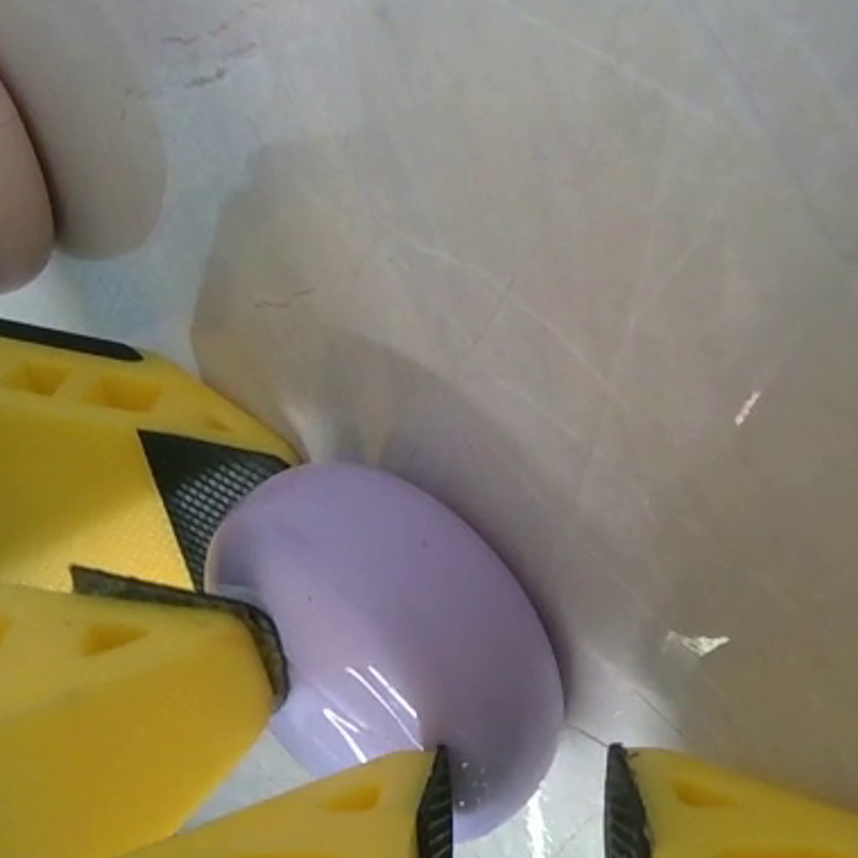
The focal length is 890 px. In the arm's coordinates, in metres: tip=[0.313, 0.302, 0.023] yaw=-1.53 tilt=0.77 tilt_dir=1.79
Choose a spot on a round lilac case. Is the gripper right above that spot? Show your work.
Round lilac case: at (417, 646)
Going straight down, the gripper lands at: (544, 779)
Offset right in the image: about -0.012 m
Offset up in the image: about 0.015 m
Image right, in the arm's axes = (cos(yaw), sin(yaw)) = (cos(-1.53), sin(-1.53)) = (0.041, -0.999)
Image up, in the arm's axes = (-sin(yaw), cos(yaw)) = (0.999, 0.041)
Move = offset right * image right + offset up * image up = -0.012 * (0.041, -0.999) + 0.015 * (0.999, 0.041) = (0.014, 0.013) m
New position = tip + move = (0.313, 0.302) + (0.014, 0.013) = (0.327, 0.315) m
Distance to move = sqrt(0.014^2 + 0.013^2) = 0.019 m
Lined up (within 0.02 m)? 0.019 < 0.02, so yes
